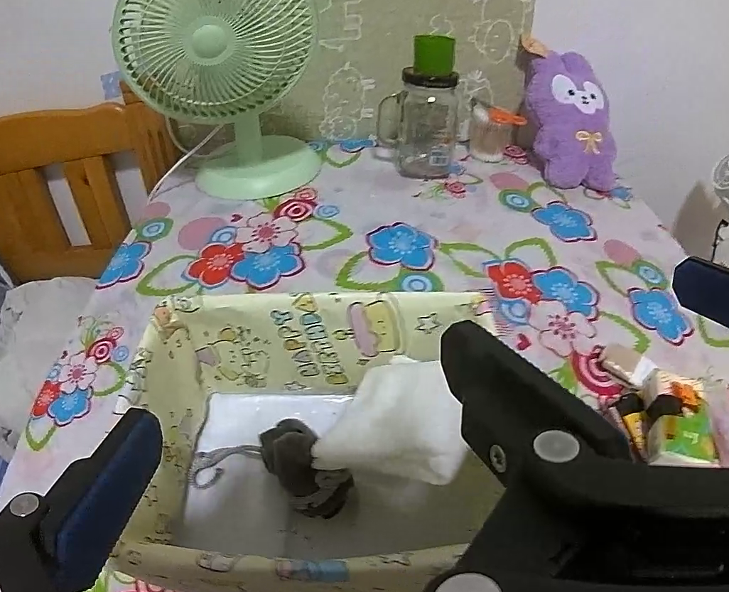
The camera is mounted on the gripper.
distance the purple plush rabbit at column 569, row 126 to the pale yellow cartoon-print fabric basket at column 263, row 340: 521 millimeters.
camera distance difference the pale yellow cartoon-print fabric basket at column 263, row 340 vs the white folded cloth at column 398, row 423: 58 millimeters.
camera range to point column 487, row 35: 563 millimeters.
point column 411, row 118 minus point column 141, row 566 depth: 381 millimeters.
the purple plush rabbit at column 569, row 126 or point column 352, row 276 in front: Point column 352, row 276.
point column 17, row 280 distance to camera: 754 millimeters.
depth of point column 222, row 185: 532 millimeters.
point column 350, row 25 z-depth: 552 millimeters.
